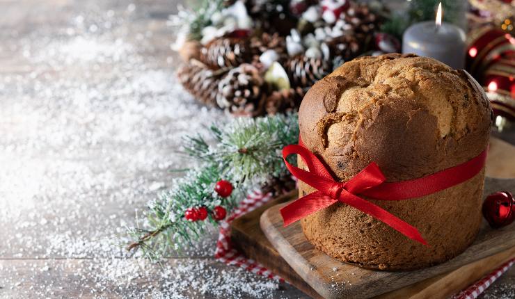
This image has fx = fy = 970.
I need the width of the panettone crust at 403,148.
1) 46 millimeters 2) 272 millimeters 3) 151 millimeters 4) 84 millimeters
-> 3
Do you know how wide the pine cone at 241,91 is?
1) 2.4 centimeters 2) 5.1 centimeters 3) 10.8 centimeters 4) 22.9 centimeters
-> 2
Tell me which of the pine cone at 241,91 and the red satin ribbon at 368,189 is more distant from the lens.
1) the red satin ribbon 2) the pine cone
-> 2
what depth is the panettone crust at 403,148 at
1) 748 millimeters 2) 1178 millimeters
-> 1
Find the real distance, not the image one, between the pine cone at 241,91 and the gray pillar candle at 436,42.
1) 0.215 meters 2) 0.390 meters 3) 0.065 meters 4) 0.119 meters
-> 1
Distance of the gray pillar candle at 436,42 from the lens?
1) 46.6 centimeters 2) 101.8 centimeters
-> 2
